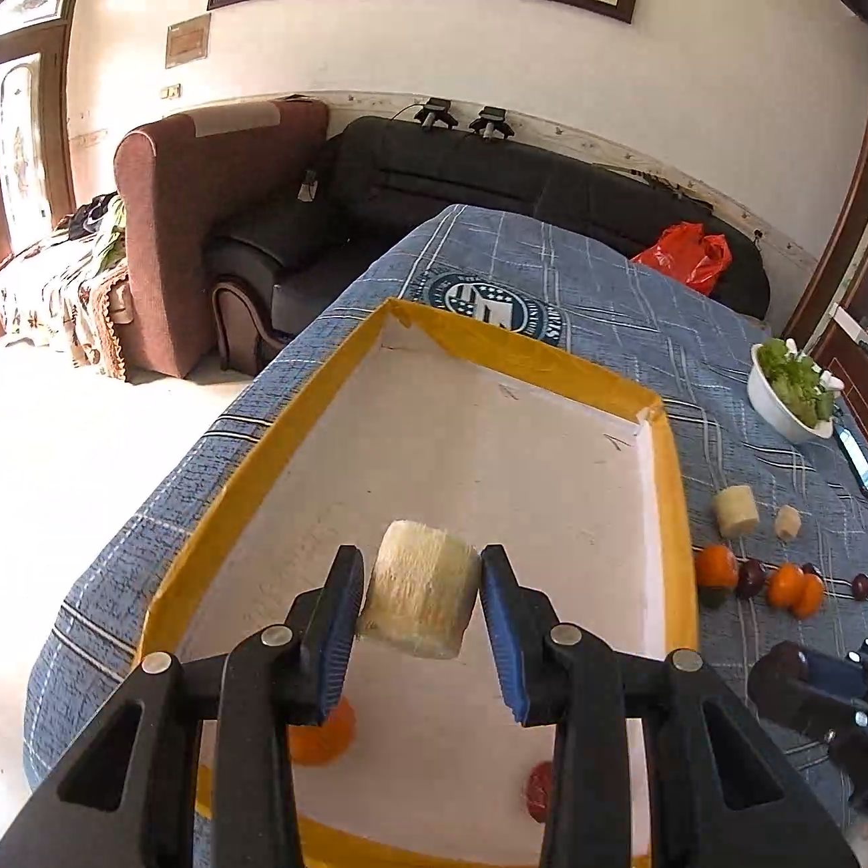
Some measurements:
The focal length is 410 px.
How far into the scene is the pale peeled chunk at column 424, row 573, counting from the camera (inches)? Round it. 4
Quick check: the pale peeled chunk at column 424, row 573 wider than 2 in? (yes/no) no
I'd like the distance from the camera to the small orange at column 314, row 746. In inches, please. Round it. 5
